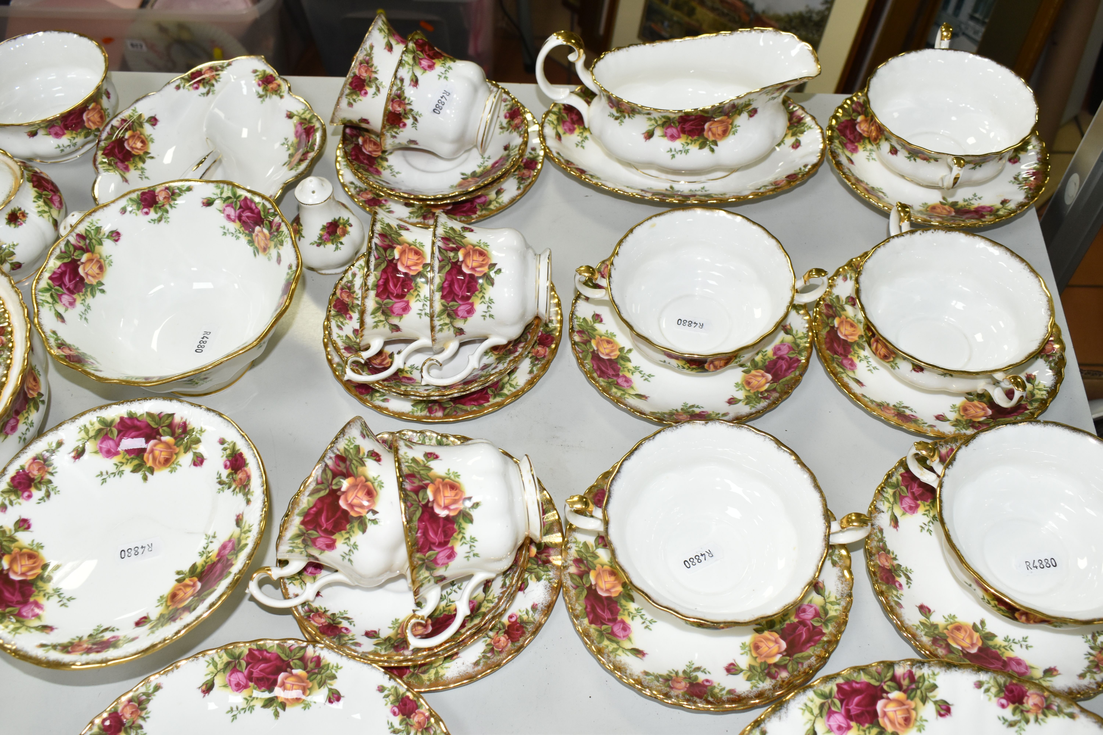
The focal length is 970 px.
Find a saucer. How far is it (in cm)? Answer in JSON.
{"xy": [655, 188], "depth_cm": 69.1}
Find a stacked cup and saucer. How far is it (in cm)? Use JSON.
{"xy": [419, 553], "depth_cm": 48.2}
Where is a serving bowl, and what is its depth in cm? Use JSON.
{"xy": [168, 286], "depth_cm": 65.0}
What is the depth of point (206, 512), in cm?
55.9
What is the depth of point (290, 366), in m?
0.644
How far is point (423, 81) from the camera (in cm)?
66.7
